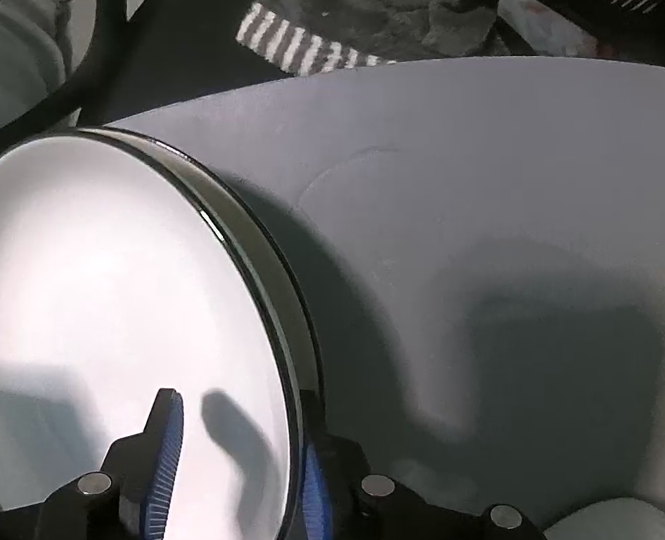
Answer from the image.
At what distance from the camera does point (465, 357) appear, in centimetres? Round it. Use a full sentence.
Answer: Relative to the camera, point (465, 357) sits at a depth of 14 cm.
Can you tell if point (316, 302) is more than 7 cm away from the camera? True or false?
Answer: true
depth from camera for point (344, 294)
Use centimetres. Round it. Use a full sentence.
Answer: Seen from the camera, point (344, 294) lies at a depth of 15 cm.
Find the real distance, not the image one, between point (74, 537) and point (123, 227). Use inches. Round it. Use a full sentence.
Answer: The Euclidean distance from point (74, 537) to point (123, 227) measures 4 in.
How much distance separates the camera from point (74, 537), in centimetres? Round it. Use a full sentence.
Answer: Relative to the camera, point (74, 537) sits at a depth of 5 cm.
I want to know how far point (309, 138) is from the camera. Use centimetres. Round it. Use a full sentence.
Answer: Measured from the camera, point (309, 138) is 14 cm away.
